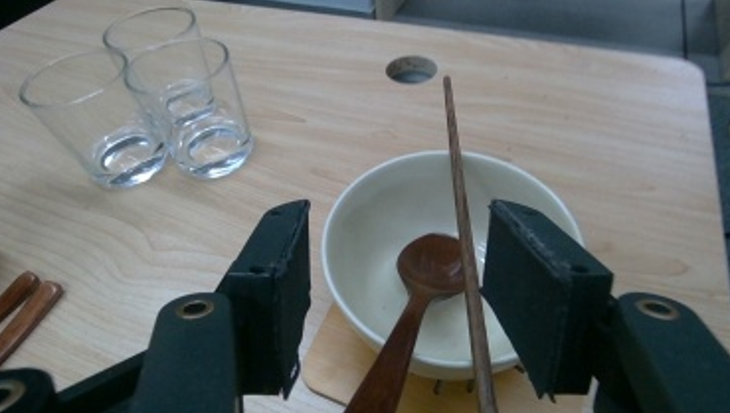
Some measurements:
What's the distance from my viewpoint to the spot at pixel (329, 127)?
Approximately 0.371 m.
how far away is the spot at pixel (123, 232) from the spot at pixel (703, 28)
Approximately 1.879 m.
What's the straight distance from the spot at pixel (513, 151) over to the spot at pixel (645, 214)?
Approximately 0.100 m.
Find the depth of the spot at pixel (418, 321).
Approximately 0.178 m.
